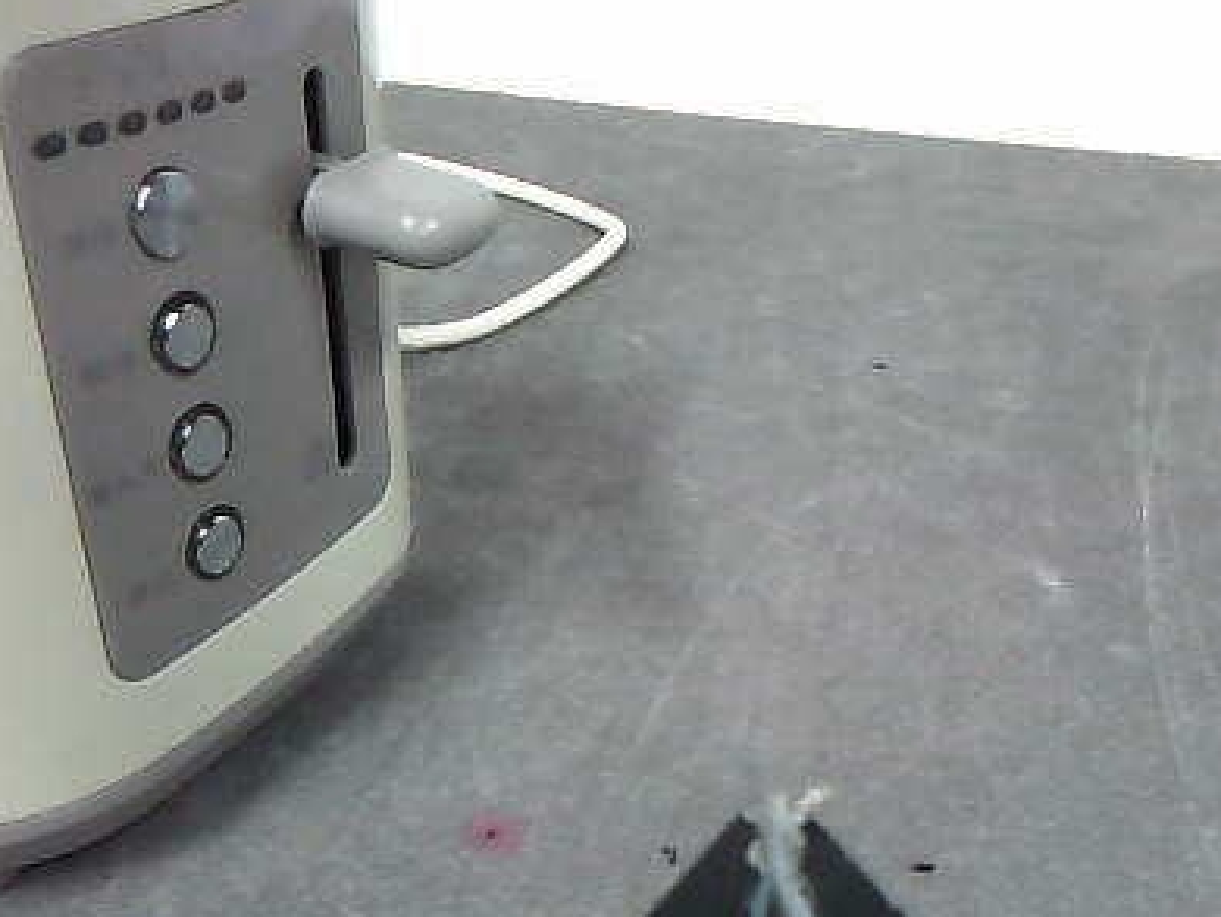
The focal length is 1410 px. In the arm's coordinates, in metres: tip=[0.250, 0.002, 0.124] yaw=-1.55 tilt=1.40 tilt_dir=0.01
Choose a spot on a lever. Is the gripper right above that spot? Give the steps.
Lever: at (386, 201)
Where the gripper would land: below the picture
Gap right in the picture ≈ -0.075 m
Gap up in the picture ≈ 0.147 m
Picture right, in the arm's axes = (cos(yaw), sin(yaw)) = (cos(-1.55), sin(-1.55)) = (0.021, -1.000)
Picture up, in the arm's axes = (-sin(yaw), cos(yaw)) = (1.000, 0.021)
Move = gap right × picture right + gap up × picture up = -0.075 × (0.021, -1.000) + 0.147 × (1.000, 0.021) = (0.145, 0.078) m
Target = tip + move = (0.250, 0.002) + (0.145, 0.078) = (0.395, 0.080) m
Distance to move = √(0.145² + 0.078²) = 0.165 m
Lined up (within 0.02 m)? 0.165 ≥ 0.02, so no
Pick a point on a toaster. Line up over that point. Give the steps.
Toaster: at (95, 201)
Where the gripper would land: below the picture
Gap right in the picture ≈ -0.109 m
Gap up in the picture ≈ 0.110 m
Picture right, in the arm's axes = (cos(yaw), sin(yaw)) = (cos(-1.55), sin(-1.55)) = (0.021, -1.000)
Picture up, in the arm's axes = (-sin(yaw), cos(yaw)) = (1.000, 0.021)
Move = gap right × picture right + gap up × picture up = -0.109 × (0.021, -1.000) + 0.110 × (1.000, 0.021) = (0.108, 0.111) m
Target = tip + move = (0.250, 0.002) + (0.108, 0.111) = (0.358, 0.113) m
Distance to move = √(0.108² + 0.111²) = 0.155 m
Lined up already (within 0.02 m)? 0.155 ≥ 0.02, so no
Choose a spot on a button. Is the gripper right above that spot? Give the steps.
Button: at (164, 214)
Where the gripper would land: below the picture
Gap right in the picture ≈ -0.103 m
Gap up in the picture ≈ 0.122 m
Picture right, in the arm's axes = (cos(yaw), sin(yaw)) = (cos(-1.55), sin(-1.55)) = (0.021, -1.000)
Picture up, in the arm's axes = (-sin(yaw), cos(yaw)) = (1.000, 0.021)
Move = gap right × picture right + gap up × picture up = -0.103 × (0.021, -1.000) + 0.122 × (1.000, 0.021) = (0.120, 0.106) m
Target = tip + move = (0.250, 0.002) + (0.120, 0.106) = (0.370, 0.108) m
Distance to move = √(0.120² + 0.106²) = 0.160 m
Lined up (within 0.02 m)? 0.160 ≥ 0.02, so no
